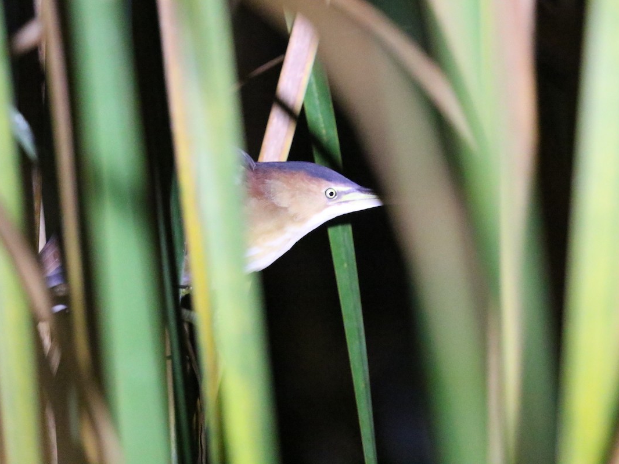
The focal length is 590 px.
[request] How long is the bird near (267, 211) please?
[reply] About 29.0 centimeters.
[request] Can I get the width of the bird near (267, 211)?
[reply] Around 9.4 centimeters across.
[request] Depth to the bird near (267, 211), please.
[reply] It's roughly 53.4 centimeters from the lens.
